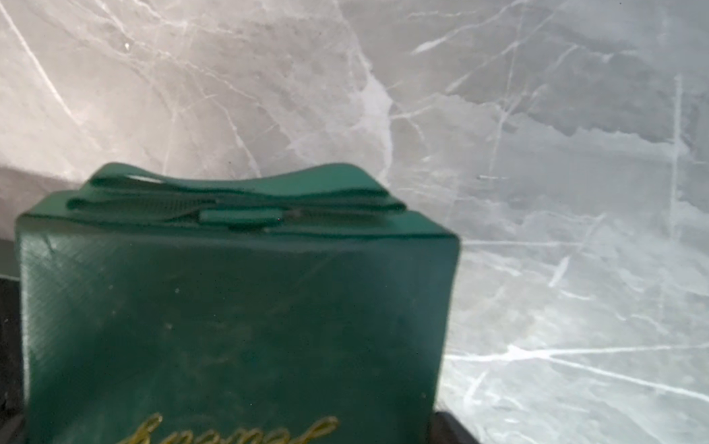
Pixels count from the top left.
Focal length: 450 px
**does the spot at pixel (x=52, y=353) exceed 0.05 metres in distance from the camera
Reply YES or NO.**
YES

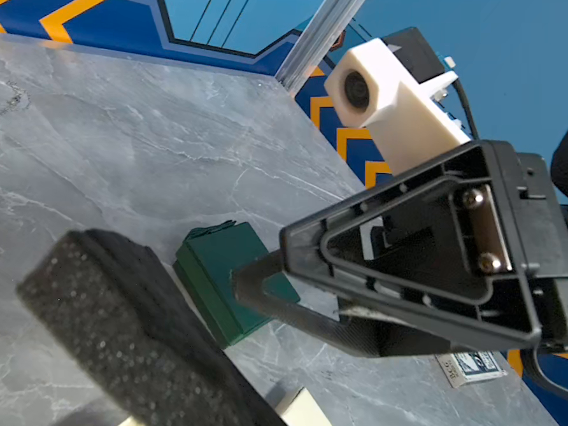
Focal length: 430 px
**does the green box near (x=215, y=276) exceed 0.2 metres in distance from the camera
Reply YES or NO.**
YES

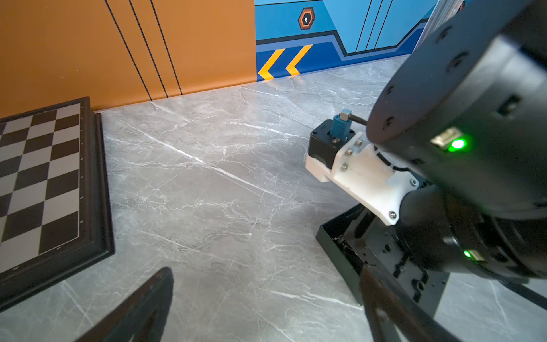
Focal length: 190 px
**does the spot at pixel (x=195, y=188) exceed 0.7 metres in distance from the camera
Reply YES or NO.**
NO

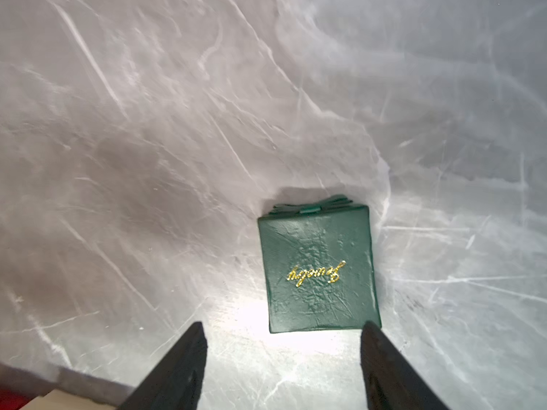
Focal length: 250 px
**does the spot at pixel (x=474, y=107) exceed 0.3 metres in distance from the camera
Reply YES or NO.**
NO

